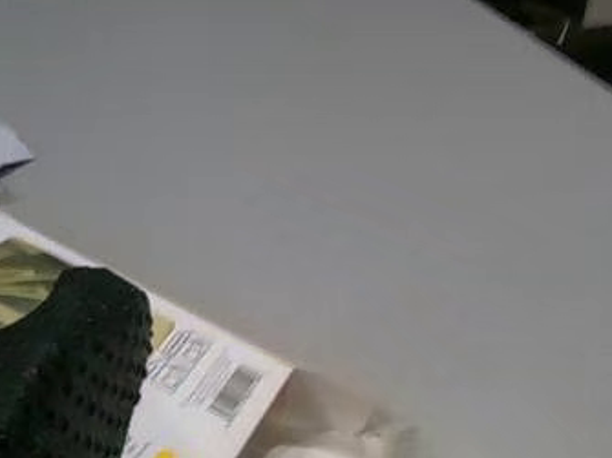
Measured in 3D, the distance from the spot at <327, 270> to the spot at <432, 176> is 9.1 centimeters.
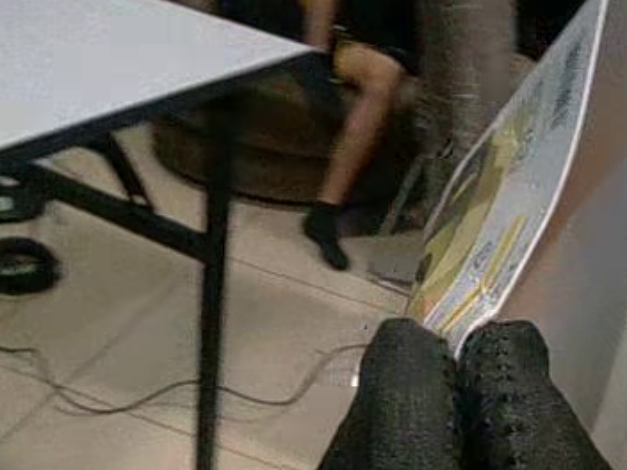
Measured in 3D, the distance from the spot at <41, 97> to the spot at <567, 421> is 47.8 centimeters.
